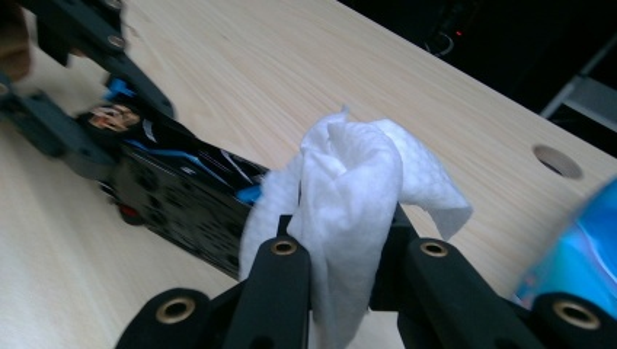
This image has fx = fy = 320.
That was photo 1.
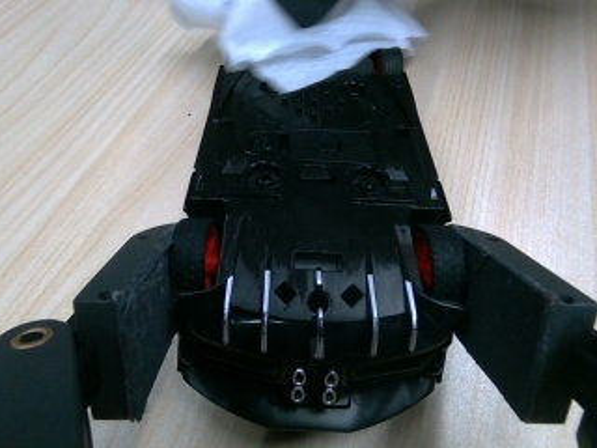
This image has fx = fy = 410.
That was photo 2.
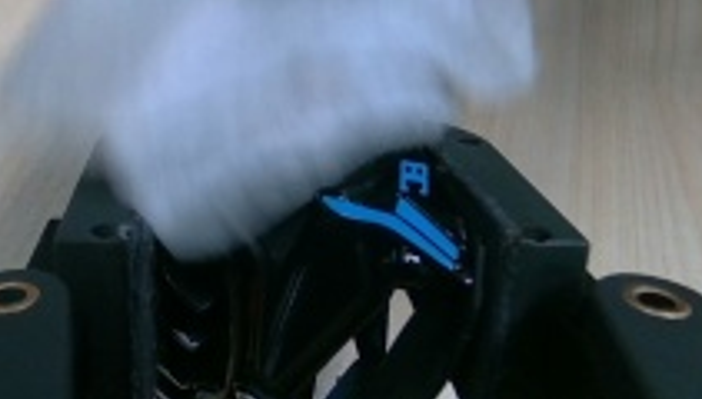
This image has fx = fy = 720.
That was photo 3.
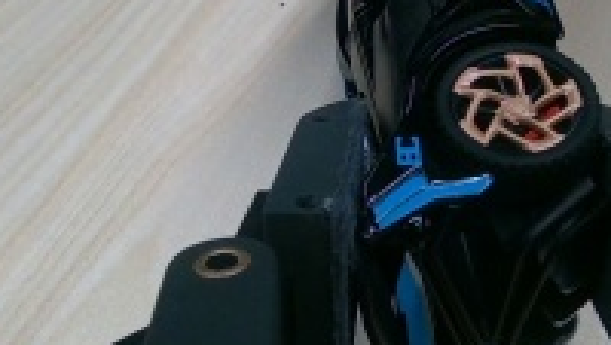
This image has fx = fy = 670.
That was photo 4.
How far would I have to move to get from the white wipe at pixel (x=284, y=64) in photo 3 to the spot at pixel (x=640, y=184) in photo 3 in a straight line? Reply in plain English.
Measured in 3D, the distance from the white wipe at pixel (x=284, y=64) in photo 3 to the spot at pixel (x=640, y=184) in photo 3 is 12.8 cm.
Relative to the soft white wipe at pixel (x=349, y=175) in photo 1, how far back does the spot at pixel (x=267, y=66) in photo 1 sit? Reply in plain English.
Relative to the soft white wipe at pixel (x=349, y=175) in photo 1, the spot at pixel (x=267, y=66) in photo 1 is further back by 24.1 cm.
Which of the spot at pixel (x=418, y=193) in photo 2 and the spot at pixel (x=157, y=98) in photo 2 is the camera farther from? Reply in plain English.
Ranking the spot at pixel (x=418, y=193) in photo 2 and the spot at pixel (x=157, y=98) in photo 2 by depth, the farther comes out as the spot at pixel (x=157, y=98) in photo 2.
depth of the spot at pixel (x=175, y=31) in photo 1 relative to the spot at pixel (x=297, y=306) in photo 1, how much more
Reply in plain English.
From the viewpoint, the spot at pixel (x=175, y=31) in photo 1 is farther than the spot at pixel (x=297, y=306) in photo 1 by approximately 27.7 cm.
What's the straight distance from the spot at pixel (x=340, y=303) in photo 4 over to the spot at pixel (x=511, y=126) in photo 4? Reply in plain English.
The distance of the spot at pixel (x=340, y=303) in photo 4 from the spot at pixel (x=511, y=126) in photo 4 is about 2.9 cm.
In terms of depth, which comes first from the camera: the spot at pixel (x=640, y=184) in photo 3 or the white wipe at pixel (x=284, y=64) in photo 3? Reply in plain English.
Comparing the spot at pixel (x=640, y=184) in photo 3 and the white wipe at pixel (x=284, y=64) in photo 3, the smaller distance from the camera belongs to the white wipe at pixel (x=284, y=64) in photo 3.
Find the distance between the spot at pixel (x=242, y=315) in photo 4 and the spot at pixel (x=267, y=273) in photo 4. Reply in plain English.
The direct distance between the spot at pixel (x=242, y=315) in photo 4 and the spot at pixel (x=267, y=273) in photo 4 works out to 0.6 cm.
